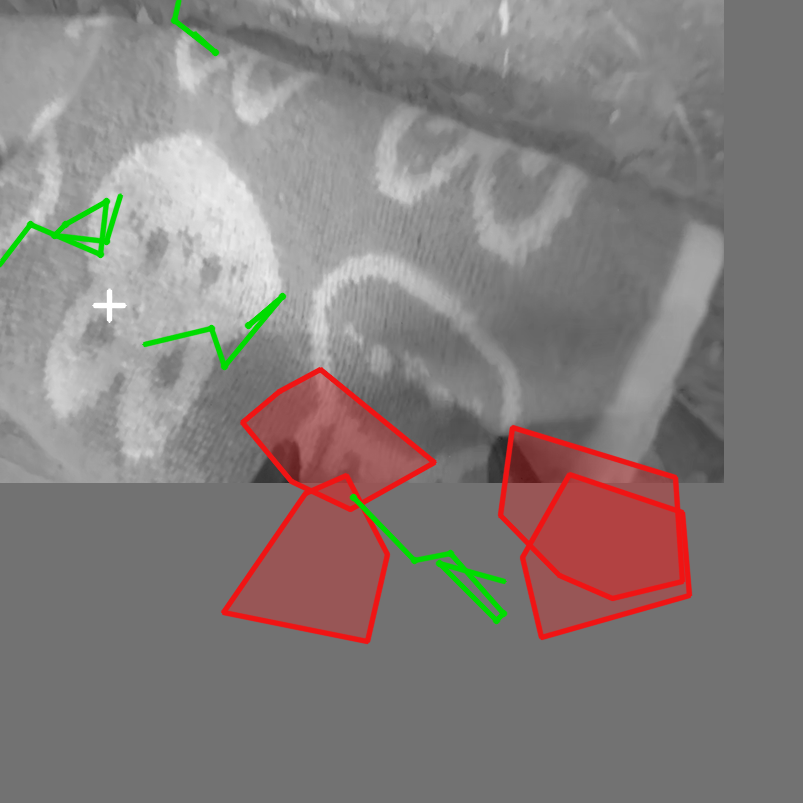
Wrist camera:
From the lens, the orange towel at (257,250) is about 0.111m away.
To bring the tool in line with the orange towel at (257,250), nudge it left.
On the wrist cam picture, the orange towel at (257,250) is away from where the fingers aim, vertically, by 0.026m up.
